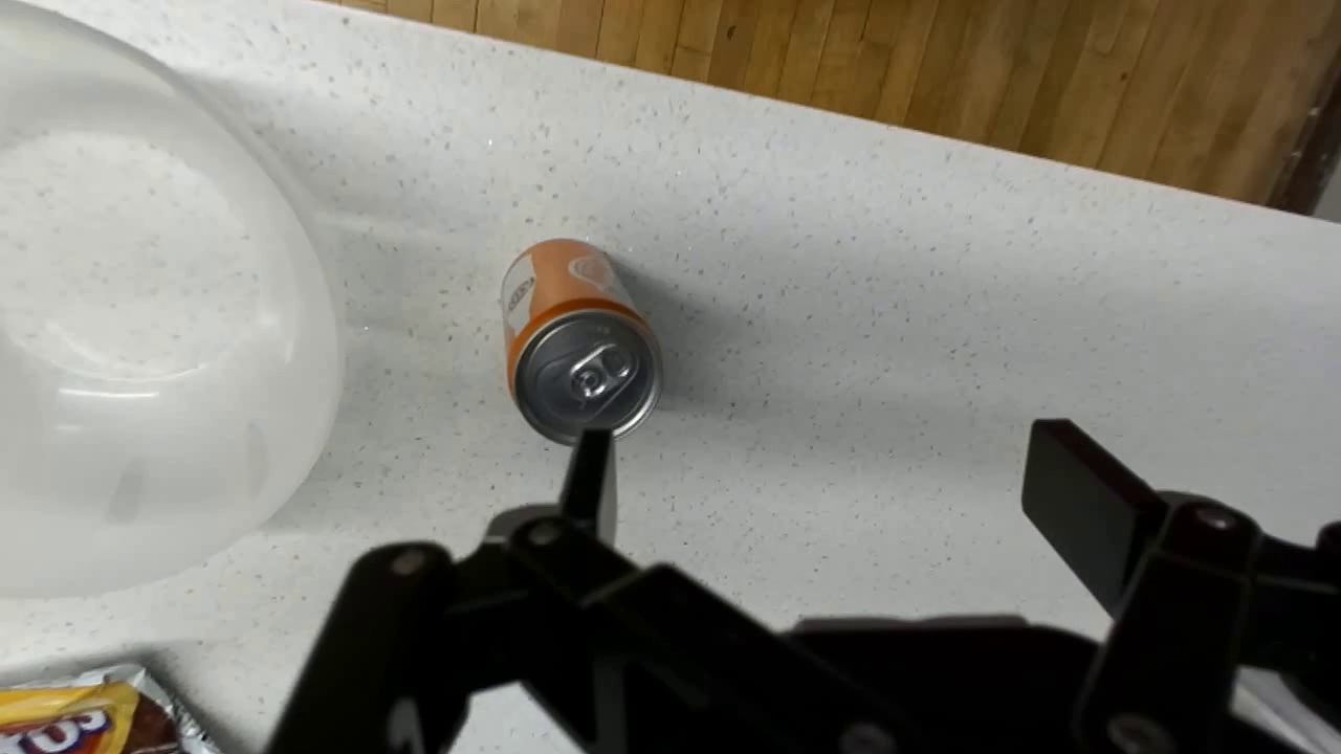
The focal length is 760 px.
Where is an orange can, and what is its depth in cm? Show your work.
Pixel: (579, 338)
Edges: (507, 353), (648, 325)
Size in pixels = sqrt((648 - 507)^2 + (353 - 325)^2) = 144 px
Real size ≈ 5.1 cm
Distance from the camera = focal length * real size / size in pixels = 760 * 5.1 / 144 = 26.9 cm
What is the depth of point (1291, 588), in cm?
10.7
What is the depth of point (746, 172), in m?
0.364
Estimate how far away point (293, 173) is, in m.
0.319
